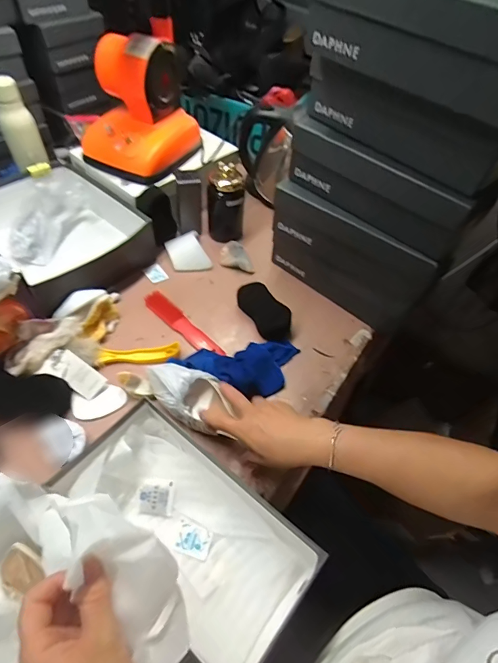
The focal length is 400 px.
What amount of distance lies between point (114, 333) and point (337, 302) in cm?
42.1

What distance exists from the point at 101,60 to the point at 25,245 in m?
0.37

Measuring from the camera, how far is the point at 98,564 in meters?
0.30

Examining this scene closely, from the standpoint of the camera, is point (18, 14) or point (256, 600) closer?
point (256, 600)

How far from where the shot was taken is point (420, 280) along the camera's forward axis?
62.0cm

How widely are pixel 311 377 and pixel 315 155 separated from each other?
1.177 ft

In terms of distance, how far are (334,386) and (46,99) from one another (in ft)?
3.05

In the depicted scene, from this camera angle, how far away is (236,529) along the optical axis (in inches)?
19.80

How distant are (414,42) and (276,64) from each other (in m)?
0.73

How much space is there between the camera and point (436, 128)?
1.602 feet

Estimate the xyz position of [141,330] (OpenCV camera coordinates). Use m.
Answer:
(-0.194, -0.002, 0.714)

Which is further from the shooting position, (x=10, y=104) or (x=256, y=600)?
(x=10, y=104)

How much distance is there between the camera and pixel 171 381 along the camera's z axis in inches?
22.87

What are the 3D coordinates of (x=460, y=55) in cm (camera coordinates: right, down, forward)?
(22.2, -28.9, 41.4)

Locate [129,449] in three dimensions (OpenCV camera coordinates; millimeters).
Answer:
(-150, 149, 498)

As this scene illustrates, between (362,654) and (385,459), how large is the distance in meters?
0.17

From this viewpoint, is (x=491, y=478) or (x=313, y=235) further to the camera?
(x=313, y=235)

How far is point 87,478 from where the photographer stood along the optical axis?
47.6 centimetres

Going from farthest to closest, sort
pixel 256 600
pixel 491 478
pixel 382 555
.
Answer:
pixel 382 555
pixel 256 600
pixel 491 478

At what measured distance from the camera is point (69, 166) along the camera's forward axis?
853mm

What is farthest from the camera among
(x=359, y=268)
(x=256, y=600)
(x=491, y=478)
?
(x=359, y=268)

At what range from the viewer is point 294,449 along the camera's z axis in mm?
454

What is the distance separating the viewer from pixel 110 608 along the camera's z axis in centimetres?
28.7
